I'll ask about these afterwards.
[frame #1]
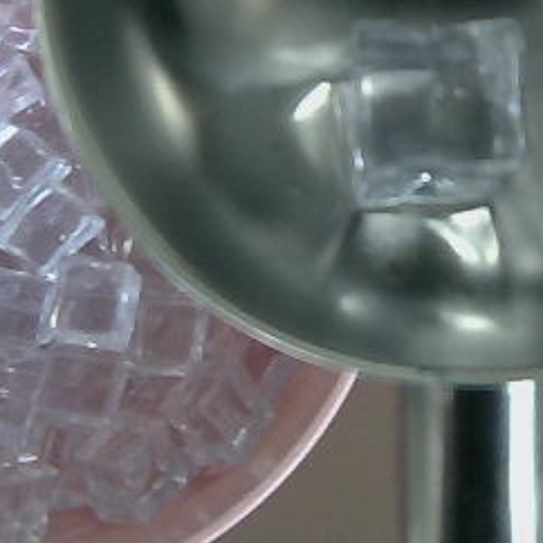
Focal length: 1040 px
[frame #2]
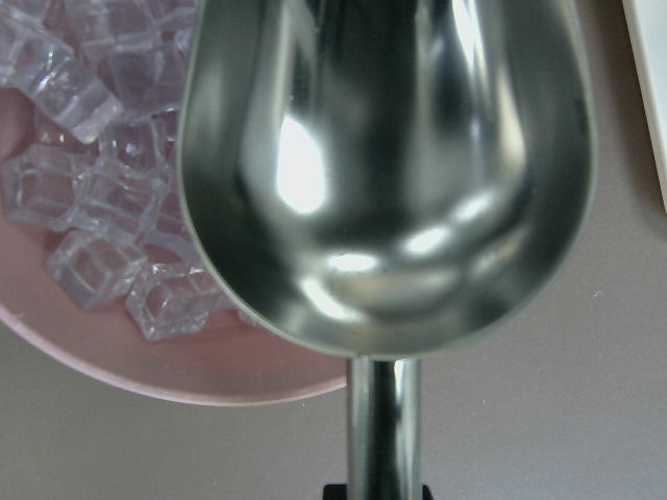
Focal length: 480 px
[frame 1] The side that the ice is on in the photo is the right.
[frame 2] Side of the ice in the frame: left.
